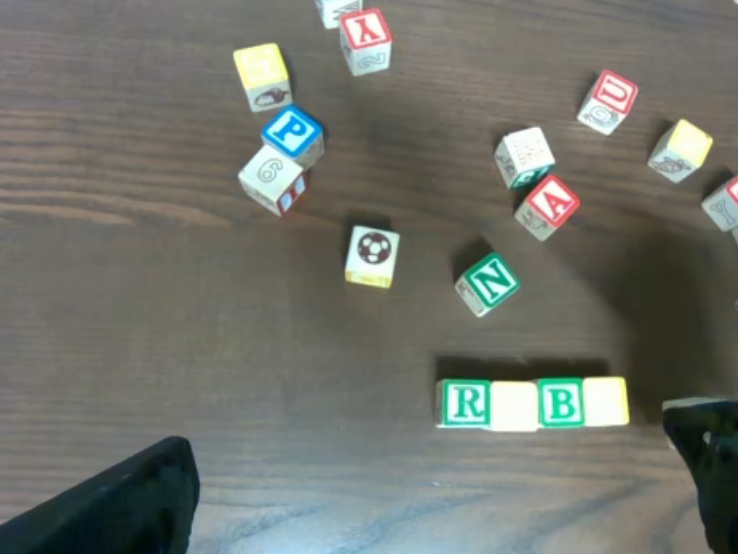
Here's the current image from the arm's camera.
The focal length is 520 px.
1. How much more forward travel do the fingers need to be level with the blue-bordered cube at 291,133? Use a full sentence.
Along the tool axis, the blue-bordered cube at 291,133 sits beyond the tool tip by 0.278 m.
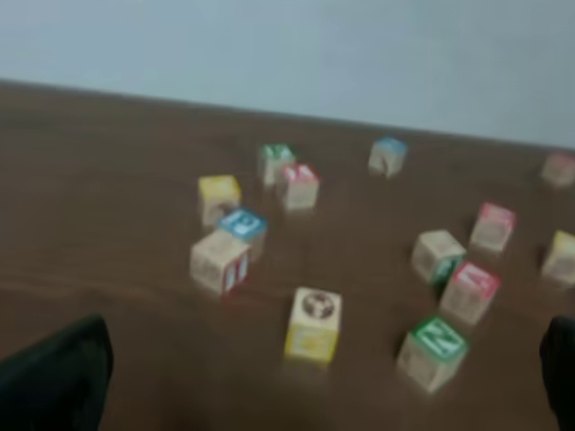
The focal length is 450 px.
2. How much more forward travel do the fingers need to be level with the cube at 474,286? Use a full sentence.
Along the tool axis, the cube at 474,286 sits beyond the tool tip by 0.188 m.
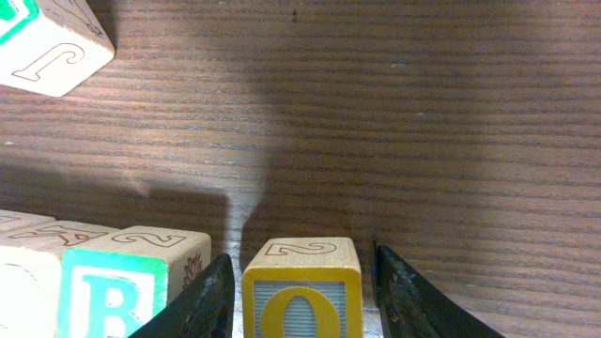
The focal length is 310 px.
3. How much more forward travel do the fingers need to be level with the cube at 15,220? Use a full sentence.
Along the tool axis, the cube at 15,220 sits beyond the tool tip by 0.014 m.
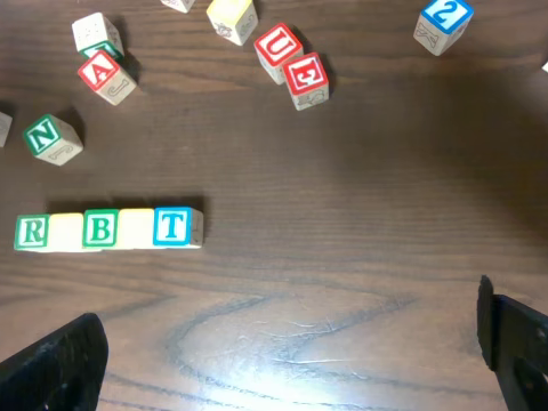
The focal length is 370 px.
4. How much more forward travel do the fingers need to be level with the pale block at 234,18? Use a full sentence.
Along the tool axis, the pale block at 234,18 sits beyond the tool tip by 0.272 m.
